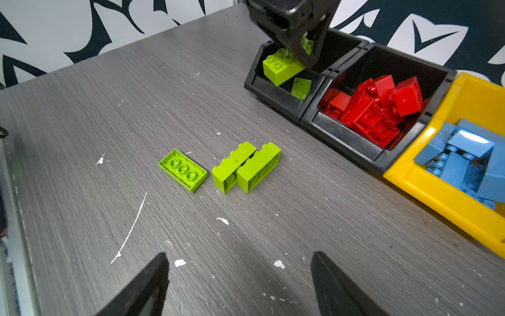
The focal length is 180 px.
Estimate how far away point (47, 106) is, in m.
0.336
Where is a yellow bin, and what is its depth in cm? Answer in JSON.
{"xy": [446, 201], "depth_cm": 18.6}
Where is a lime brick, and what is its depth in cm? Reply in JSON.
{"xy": [258, 166], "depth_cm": 21.9}
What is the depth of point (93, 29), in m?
0.469
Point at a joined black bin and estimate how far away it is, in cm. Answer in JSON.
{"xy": [377, 60], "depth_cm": 29.6}
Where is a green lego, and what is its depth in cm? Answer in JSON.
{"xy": [190, 174], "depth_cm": 24.1}
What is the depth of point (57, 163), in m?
0.264
